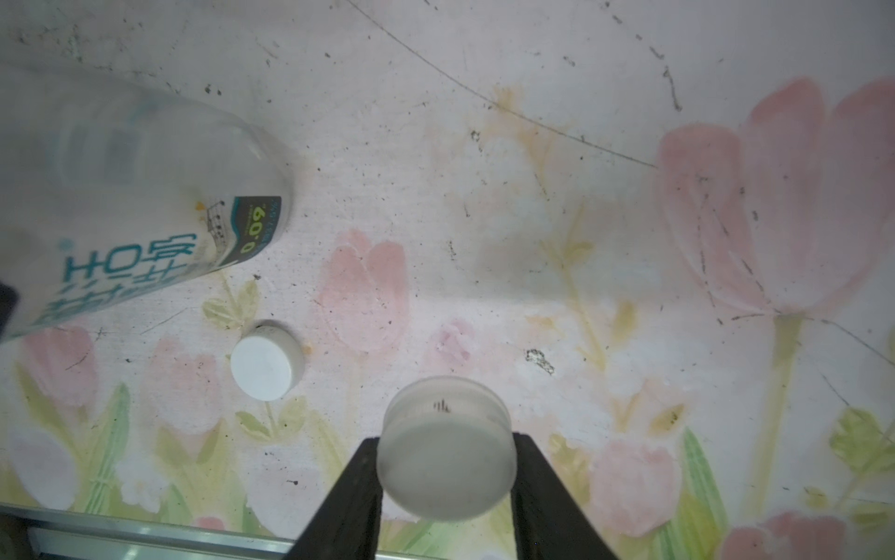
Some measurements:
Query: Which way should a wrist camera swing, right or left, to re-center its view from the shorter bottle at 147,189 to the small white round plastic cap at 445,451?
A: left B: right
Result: B: right
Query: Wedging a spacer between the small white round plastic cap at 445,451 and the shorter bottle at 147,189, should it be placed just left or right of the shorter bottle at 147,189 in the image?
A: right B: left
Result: A: right
